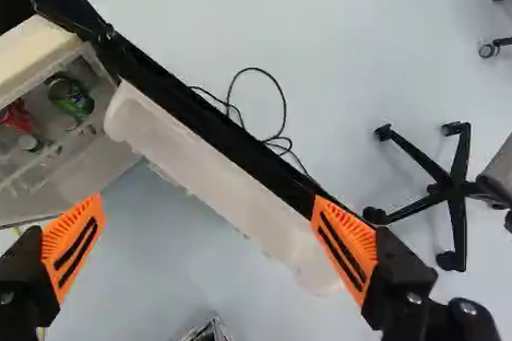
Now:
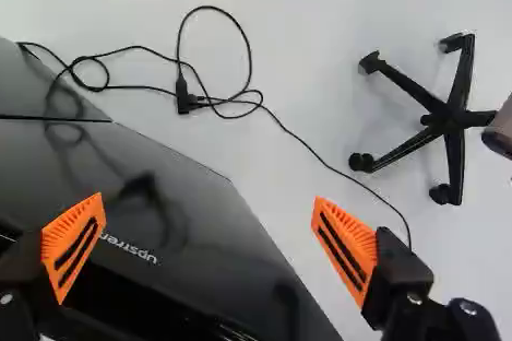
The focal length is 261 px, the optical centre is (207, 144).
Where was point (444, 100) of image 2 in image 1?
[447, 171]
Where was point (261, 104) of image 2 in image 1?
[290, 150]
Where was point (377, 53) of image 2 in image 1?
[389, 125]
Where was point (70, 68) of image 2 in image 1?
hidden
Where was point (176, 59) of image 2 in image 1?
[226, 103]
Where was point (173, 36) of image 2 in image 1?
[226, 85]
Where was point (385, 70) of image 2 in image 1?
[397, 139]
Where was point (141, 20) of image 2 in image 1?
[204, 69]
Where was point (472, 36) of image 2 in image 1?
[468, 124]
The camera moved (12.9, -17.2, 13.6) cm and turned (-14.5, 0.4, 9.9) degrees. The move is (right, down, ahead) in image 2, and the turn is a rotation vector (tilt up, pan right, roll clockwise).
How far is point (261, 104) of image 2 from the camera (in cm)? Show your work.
Same point in image 1: (290, 150)
Lens distortion: small
Corrected for the turn = (290, 150) rotated by (14.5, -0.4, -9.9) degrees = (285, 68)
Disparity in y = 68 − 104 = -36 px
Pixels from centre = 68 − 144 = -76 px
Depth = (focal length × move down − pixels from centre × move ahead) / disparity = (261 × (-17.2) − (-76) × 13.6) / (-36) = (-4489.2 − (-1033.6)) / (-36) = -3455.6 / (-36) = 96.0 cm
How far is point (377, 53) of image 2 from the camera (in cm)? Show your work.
Same point in image 1: (389, 125)
Lens distortion: small
Corrected for the turn = (389, 125) rotated by (14.5, -0.4, -9.9) degrees = (386, 23)
Disparity in y = 23 − 53 = -30 px
Pixels from centre = 23 − 144 = -121 px
Depth = (focal length × move down − pixels from centre × move ahead) / disparity = (261 × (-17.2) − (-121) × 13.6) / (-30) = (-4489.2 − (-1645.6)) / (-30) = -2843.6 / (-30) = 94.8 cm
